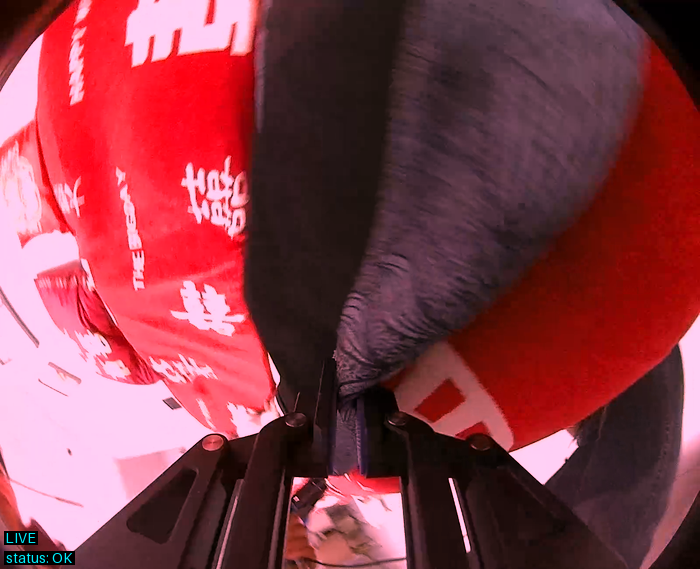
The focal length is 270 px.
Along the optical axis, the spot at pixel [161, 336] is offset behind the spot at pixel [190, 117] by 35 centimetres.
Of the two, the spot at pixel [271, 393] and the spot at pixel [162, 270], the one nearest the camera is the spot at pixel [162, 270].
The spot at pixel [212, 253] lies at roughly 49 centimetres from the camera.
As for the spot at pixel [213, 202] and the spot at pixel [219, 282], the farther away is the spot at pixel [219, 282].
